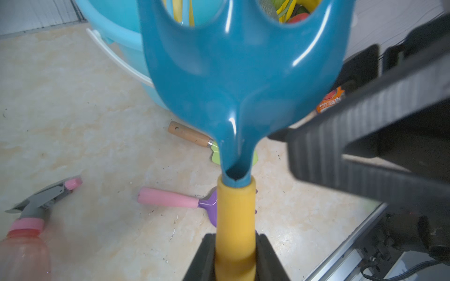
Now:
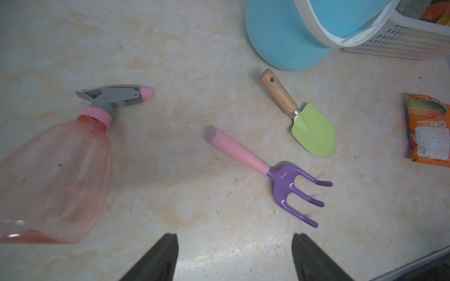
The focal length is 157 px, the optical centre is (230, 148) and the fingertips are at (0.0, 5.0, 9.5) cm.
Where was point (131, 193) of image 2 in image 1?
[77, 277]
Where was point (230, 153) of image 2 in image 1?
[159, 203]
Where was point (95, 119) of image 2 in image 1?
[24, 229]
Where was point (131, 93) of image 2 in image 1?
[56, 191]
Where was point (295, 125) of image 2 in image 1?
[215, 152]
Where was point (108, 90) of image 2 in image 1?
[34, 197]
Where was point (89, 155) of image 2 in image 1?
[18, 265]
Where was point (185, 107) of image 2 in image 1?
[112, 179]
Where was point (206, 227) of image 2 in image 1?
[157, 277]
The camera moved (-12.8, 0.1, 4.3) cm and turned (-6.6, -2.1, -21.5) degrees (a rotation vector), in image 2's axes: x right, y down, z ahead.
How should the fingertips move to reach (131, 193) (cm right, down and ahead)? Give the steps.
Match in image 1: (77, 277)
Lens distortion: small
Without the rotation = (77, 277) rotated by (6.6, 2.1, 21.5) degrees = (67, 190)
Shift in x = 67 - 131 = -64 px
Pixels from centre = 67 - 230 = -163 px
Depth = (focal length · move right - pixels from centre · move ahead) / shift = (157 · (-12.8) - (-163) · 4.3) / (-64) = (-2009.6 - (-700.9)) / (-64) = -1308.7 / (-64) = 20.4 cm
Right of the camera ≈ -12.9 cm
Down from the camera ≈ 5.4 cm
From the fingertips = (right, down, depth) - fingertips = (-12.9, 5.4, 20.4) - (0.0, 5.0, 9.5) = (-12.9, 0.4, 10.9) cm
Is that point where the fingertips would close? no
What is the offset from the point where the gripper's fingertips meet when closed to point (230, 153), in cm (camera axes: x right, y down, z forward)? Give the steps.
Match in image 1: (159, 203)
Lens distortion: small
Without the rotation = (159, 203) rotated by (6.6, 2.1, 21.5) degrees = (156, 156)
Shift in x = 156 - 230 = -74 px
Pixels from centre = 156 - 230 = -74 px
Depth = (focal length · move right - pixels from centre · move ahead) / shift = (157 · (-12.8) - (-74) · 4.3) / (-74) = (-2009.6 - (-318.2)) / (-74) = -1691.4 / (-74) = 22.9 cm
Right of the camera ≈ 0.1 cm
Down from the camera ≈ 0.6 cm
From the fingertips = (right, down, depth) - fingertips = (0.1, 0.6, 22.9) - (0.0, 5.0, 9.5) = (0.1, -4.4, 13.4) cm
Is that point where the fingertips would close? no
